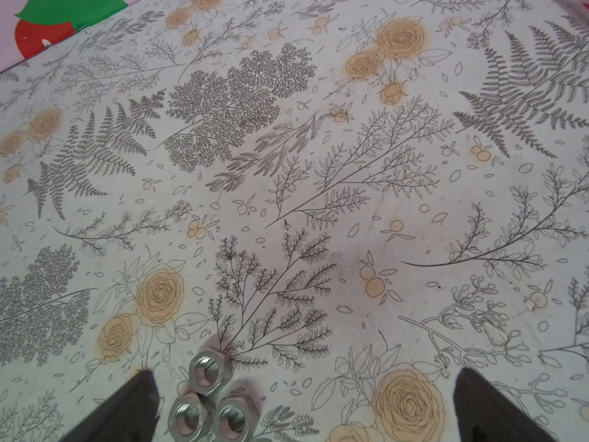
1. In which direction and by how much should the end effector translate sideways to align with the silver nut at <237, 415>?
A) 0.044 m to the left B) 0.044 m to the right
A)
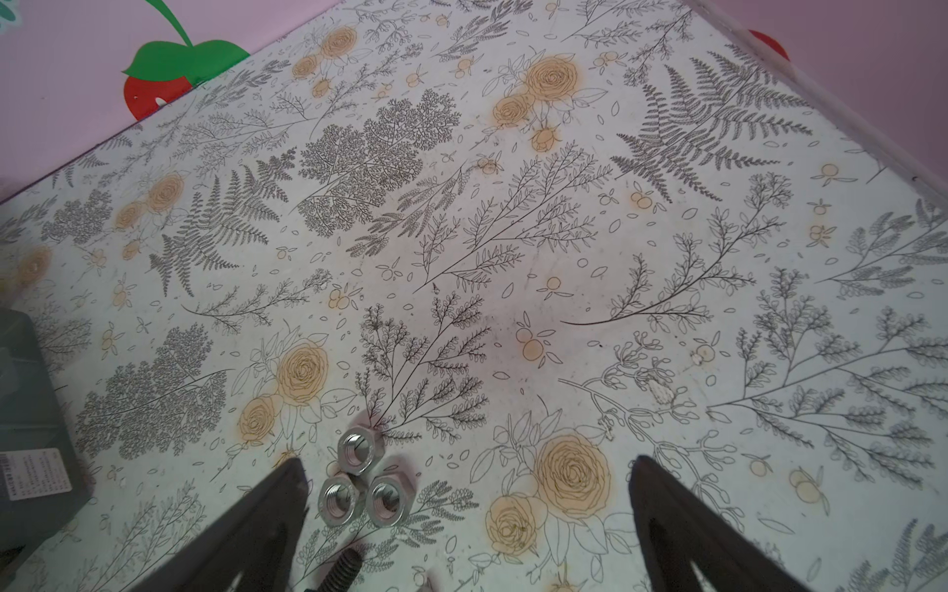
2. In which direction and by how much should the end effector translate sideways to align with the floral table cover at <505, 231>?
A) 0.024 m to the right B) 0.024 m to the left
A)
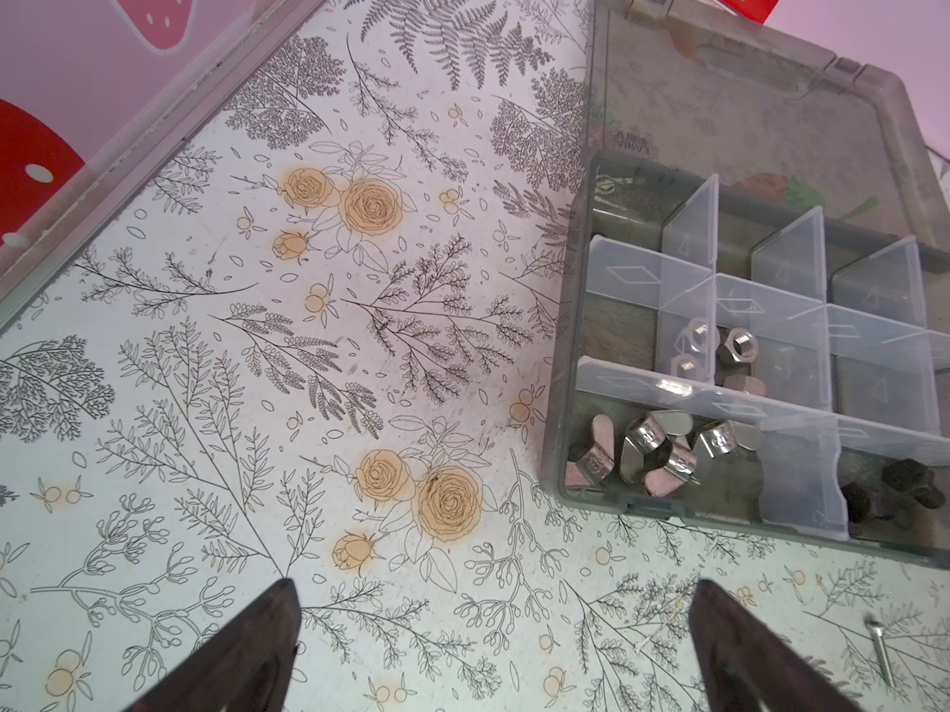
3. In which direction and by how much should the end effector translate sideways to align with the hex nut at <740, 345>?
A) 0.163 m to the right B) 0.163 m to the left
A)
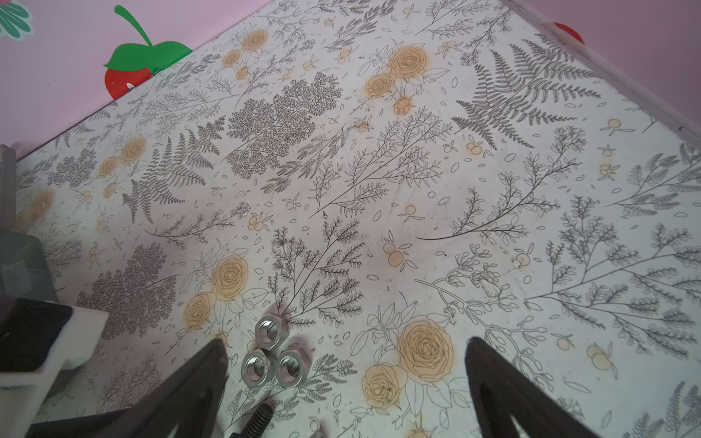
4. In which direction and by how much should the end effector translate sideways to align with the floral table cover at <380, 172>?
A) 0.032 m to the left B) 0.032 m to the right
B)
